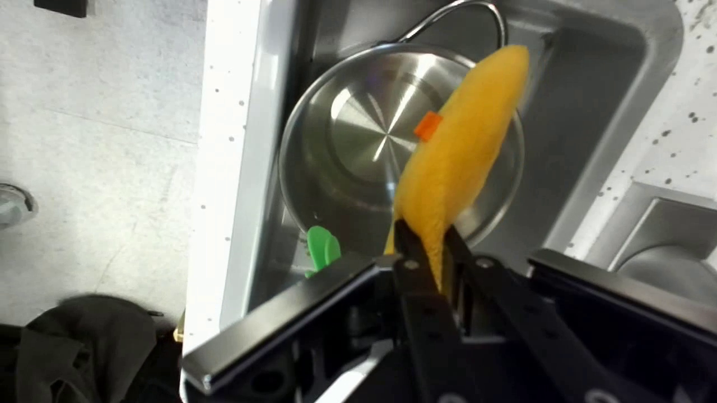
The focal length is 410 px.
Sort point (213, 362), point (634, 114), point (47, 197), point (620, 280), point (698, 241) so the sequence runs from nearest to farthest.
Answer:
point (213, 362), point (620, 280), point (634, 114), point (698, 241), point (47, 197)

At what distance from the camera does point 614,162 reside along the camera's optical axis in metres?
0.207

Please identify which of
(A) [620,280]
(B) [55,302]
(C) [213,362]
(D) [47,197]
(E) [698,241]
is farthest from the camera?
(B) [55,302]

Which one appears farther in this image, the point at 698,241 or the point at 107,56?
the point at 107,56

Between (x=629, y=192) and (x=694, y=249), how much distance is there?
65 millimetres

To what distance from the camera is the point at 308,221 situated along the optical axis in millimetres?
233

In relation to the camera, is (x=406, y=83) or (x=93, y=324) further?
(x=93, y=324)

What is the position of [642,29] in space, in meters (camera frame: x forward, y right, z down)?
(0.175, 0.121, -0.074)

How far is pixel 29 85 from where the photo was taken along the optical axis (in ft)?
2.411

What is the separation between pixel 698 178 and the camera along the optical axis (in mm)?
221

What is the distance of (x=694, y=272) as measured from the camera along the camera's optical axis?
0.235 metres

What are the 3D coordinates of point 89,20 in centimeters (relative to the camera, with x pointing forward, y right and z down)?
(68.9, -44.9, -30.4)

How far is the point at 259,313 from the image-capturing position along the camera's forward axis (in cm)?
10.4

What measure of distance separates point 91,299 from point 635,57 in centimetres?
110.0

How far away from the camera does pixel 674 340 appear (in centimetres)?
10.3

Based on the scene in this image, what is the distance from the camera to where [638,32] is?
177mm

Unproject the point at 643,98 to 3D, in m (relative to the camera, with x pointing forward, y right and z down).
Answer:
(0.190, 0.132, -0.048)

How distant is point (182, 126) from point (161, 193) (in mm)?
157

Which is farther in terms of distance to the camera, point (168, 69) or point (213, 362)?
point (168, 69)

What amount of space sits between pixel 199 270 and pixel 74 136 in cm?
72.7

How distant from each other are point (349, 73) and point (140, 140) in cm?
72.5

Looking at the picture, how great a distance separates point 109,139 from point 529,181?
0.800 meters

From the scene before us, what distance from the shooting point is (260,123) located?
195 mm
